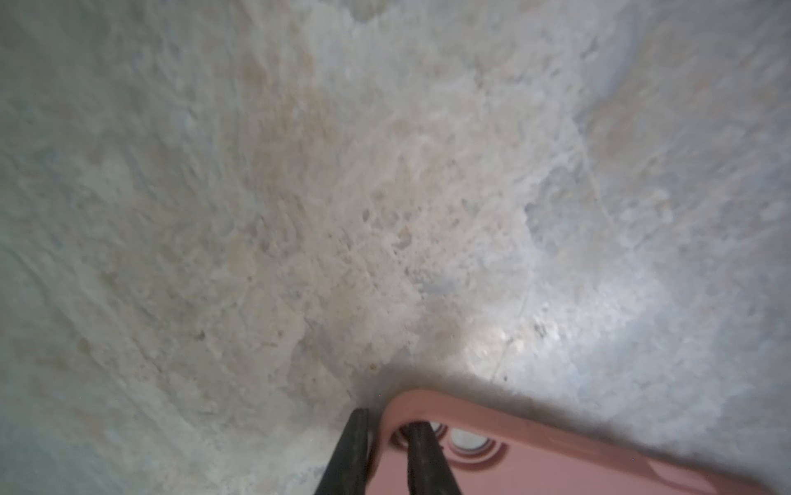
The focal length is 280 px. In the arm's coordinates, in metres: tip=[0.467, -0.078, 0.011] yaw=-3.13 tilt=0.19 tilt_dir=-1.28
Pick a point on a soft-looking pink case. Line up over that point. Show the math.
Soft-looking pink case: pixel (550, 471)
Spot straight below the gripper: (379, 424)
Offset right in the picture ≈ 0.061 m
Offset up in the picture ≈ -0.017 m
Picture right, in the arm's axes = (cos(yaw), sin(yaw)) = (cos(-3.13), sin(-3.13)) = (-1.000, -0.012)
Picture up, in the arm's axes = (-sin(yaw), cos(yaw)) = (0.012, -1.000)
Move = offset right × picture right + offset up × picture up = 0.061 × (-1.000, -0.012) + (-0.017) × (0.012, -1.000) = (-0.061, 0.016) m
Goal = tip + move = (0.467, -0.078) + (-0.061, 0.016) = (0.406, -0.062) m
Distance to move = √((-0.061)² + 0.016²) = 0.063 m
Lined up before moving (within 0.02 m)? 0.063 ≥ 0.02, so no
